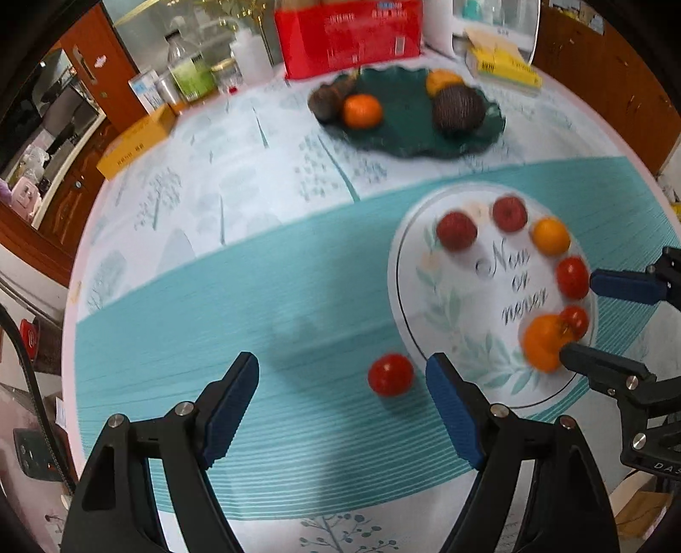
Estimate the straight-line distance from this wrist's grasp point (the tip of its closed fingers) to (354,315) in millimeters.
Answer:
53

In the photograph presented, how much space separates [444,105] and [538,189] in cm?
13.1

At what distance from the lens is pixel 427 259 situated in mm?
189

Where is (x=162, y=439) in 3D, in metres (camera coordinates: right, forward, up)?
(-0.051, 0.054, -0.044)

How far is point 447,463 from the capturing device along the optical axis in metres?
0.131

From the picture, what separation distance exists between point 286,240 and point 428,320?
0.423ft

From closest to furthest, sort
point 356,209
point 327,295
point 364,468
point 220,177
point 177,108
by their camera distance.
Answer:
point 364,468
point 327,295
point 356,209
point 220,177
point 177,108

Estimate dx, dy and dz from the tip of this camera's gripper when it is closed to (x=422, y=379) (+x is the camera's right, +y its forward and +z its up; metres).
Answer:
(0.054, 0.026, -0.024)

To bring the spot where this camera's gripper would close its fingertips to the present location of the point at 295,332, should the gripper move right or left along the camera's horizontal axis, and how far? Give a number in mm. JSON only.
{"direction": "left", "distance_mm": 31}

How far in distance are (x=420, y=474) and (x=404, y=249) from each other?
0.534 ft

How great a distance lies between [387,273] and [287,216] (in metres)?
0.102

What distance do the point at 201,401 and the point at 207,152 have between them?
34.5 centimetres

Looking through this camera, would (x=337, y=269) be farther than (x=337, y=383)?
Yes

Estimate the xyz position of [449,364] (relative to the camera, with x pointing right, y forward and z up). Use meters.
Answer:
(0.046, 0.099, -0.032)

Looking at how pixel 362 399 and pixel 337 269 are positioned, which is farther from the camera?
pixel 337 269

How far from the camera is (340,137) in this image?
0.853 feet

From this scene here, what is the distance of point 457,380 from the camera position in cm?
8.8

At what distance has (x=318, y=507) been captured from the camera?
130 millimetres

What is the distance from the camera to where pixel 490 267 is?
0.179 m

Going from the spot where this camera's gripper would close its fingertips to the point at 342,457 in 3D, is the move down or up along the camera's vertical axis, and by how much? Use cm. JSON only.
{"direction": "down", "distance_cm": 7.4}

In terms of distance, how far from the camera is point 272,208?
0.229 meters

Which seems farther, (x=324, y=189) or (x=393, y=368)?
(x=324, y=189)

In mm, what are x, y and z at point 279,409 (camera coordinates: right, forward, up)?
(-40, 161, -81)

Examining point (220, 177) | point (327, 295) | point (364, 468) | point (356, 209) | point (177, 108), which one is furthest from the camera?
point (177, 108)

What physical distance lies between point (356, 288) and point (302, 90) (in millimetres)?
357

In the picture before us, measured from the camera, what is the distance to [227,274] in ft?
0.682

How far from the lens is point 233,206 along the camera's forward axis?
0.239 metres
